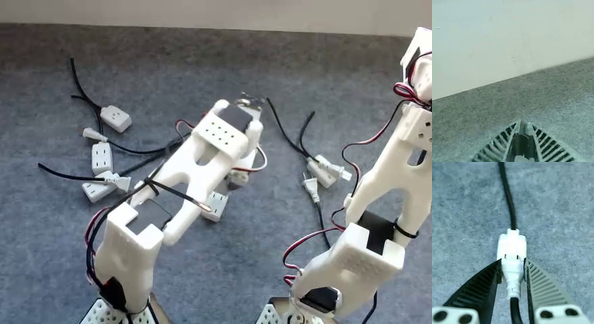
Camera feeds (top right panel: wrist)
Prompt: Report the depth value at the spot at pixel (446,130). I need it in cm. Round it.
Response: About 39 cm.

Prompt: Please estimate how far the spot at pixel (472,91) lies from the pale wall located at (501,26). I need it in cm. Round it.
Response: roughly 15 cm

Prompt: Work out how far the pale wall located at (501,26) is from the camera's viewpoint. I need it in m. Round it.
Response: About 0.36 m from the camera.

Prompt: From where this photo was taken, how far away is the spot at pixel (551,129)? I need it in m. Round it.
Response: I'd say 0.37 m.

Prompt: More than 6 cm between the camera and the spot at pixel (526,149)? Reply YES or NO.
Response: YES

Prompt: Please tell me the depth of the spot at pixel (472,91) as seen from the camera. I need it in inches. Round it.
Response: Approximately 17 in.

